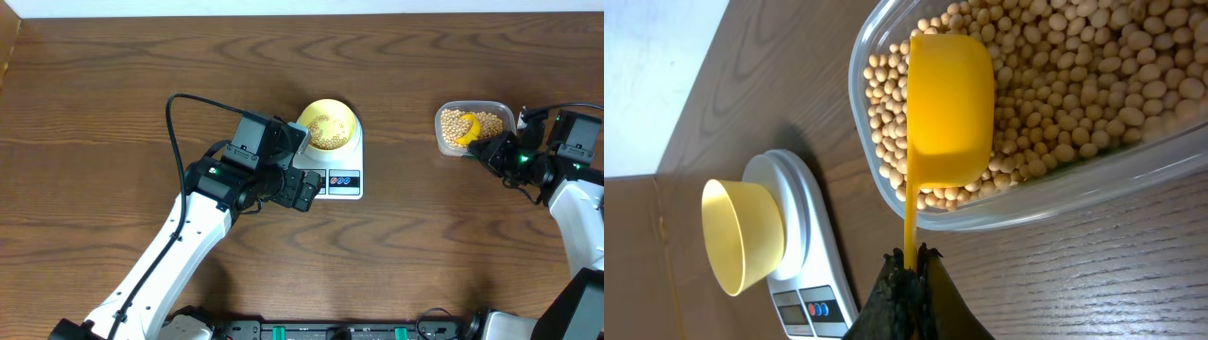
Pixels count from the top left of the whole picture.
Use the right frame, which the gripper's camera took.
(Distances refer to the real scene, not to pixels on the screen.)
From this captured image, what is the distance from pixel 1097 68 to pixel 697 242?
0.791 metres

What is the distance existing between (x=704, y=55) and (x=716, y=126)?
13.0 centimetres

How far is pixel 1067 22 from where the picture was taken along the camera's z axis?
0.125m

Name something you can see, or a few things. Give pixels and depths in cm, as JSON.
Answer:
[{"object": "tub", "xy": [861, 86], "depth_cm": 16.7}, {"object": "scoop", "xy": [950, 94], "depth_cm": 10.3}]

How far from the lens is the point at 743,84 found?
43.5 centimetres

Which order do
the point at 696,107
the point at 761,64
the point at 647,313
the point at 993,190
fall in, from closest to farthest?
the point at 993,190
the point at 761,64
the point at 696,107
the point at 647,313

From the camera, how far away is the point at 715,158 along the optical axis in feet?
1.782

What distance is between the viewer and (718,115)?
0.514m

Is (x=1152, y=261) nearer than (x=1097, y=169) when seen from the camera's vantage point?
No

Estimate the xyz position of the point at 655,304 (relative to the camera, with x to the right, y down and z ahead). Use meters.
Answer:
(-0.680, 0.372, 0.833)

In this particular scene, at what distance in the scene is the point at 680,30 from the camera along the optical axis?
18.55 inches

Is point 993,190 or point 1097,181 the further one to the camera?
point 993,190

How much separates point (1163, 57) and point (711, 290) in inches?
30.54

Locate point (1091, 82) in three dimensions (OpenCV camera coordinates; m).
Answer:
(0.076, -0.034, 0.122)

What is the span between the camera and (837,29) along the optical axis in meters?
0.289

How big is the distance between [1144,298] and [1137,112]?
3.88 inches

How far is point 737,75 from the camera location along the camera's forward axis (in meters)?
0.450

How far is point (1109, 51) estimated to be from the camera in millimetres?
120
